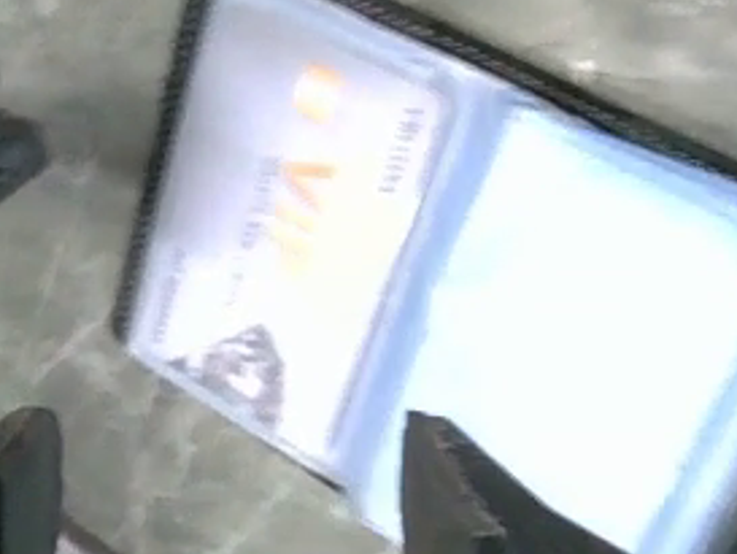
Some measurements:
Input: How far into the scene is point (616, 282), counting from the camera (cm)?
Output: 20.9 cm
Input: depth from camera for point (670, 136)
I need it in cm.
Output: 20.6 cm
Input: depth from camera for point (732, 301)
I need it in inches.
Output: 7.8 in
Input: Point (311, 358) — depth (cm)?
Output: 25.1 cm
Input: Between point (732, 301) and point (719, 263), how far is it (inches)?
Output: 0.3 in
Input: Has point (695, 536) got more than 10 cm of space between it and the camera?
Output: yes
